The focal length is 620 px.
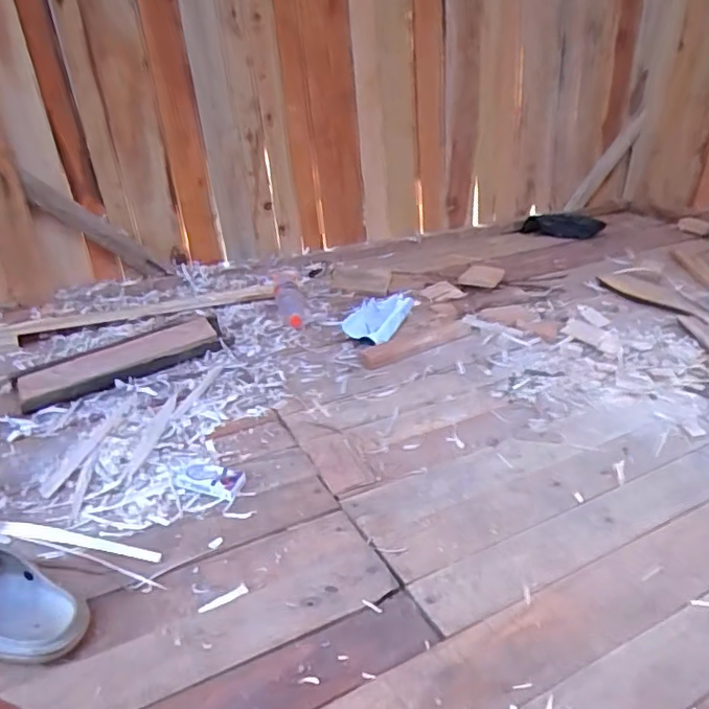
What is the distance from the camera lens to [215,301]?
1.531 meters

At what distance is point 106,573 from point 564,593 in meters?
0.602

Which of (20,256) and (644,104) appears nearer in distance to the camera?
(20,256)

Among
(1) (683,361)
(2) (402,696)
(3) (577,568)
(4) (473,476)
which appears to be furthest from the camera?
(1) (683,361)

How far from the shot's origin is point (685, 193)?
2.178 meters

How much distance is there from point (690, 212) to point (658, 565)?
172.5 centimetres

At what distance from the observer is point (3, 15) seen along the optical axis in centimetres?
132.7

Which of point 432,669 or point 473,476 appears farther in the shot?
point 473,476

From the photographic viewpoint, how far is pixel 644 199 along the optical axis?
2247 millimetres

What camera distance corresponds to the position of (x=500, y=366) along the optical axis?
50.80 inches

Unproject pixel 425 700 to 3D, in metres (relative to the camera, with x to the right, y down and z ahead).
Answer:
(0.077, 0.377, 0.669)

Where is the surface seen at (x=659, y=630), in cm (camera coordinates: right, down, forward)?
(36.9, 33.4, 73.9)

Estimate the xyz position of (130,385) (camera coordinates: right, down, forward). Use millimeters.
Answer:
(-434, 60, 1203)

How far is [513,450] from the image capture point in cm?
106.4

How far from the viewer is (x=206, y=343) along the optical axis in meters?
1.317

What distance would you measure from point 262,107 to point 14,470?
1128 mm

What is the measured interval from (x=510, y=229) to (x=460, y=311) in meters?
0.705

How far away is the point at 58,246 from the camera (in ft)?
4.788

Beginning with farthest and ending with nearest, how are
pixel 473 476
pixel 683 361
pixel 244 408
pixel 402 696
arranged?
pixel 683 361
pixel 244 408
pixel 473 476
pixel 402 696

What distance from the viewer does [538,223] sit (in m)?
2.059

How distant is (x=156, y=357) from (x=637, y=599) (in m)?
0.968

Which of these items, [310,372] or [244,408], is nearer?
[244,408]

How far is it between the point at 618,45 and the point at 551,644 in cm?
205.7
